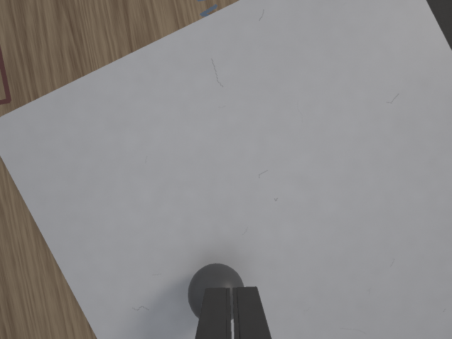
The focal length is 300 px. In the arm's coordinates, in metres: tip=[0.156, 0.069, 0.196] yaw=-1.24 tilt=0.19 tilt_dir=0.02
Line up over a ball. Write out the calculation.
Ball: pixel (211, 280)
Going straight down, the gripper lands at: (219, 234)
Offset right in the image ≈ -0.007 m
Offset up in the image ≈ -0.023 m
Image right, in the arm's axes = (cos(yaw), sin(yaw)) = (cos(-1.24), sin(-1.24)) = (0.325, -0.946)
Image up, in the arm's axes = (-sin(yaw), cos(yaw)) = (0.946, 0.325)
Move = offset right * image right + offset up * image up = -0.007 * (0.325, -0.946) + (-0.023) * (0.946, 0.325) = (-0.024, -0.001) m
Goal = tip + move = (0.156, 0.069) + (-0.024, -0.001) = (0.132, 0.068) m
Distance to move = sqrt((-0.024)^2 + (-0.001)^2) = 0.024 m
Lined up already (within 0.02 m)? 0.024 >= 0.02, so no
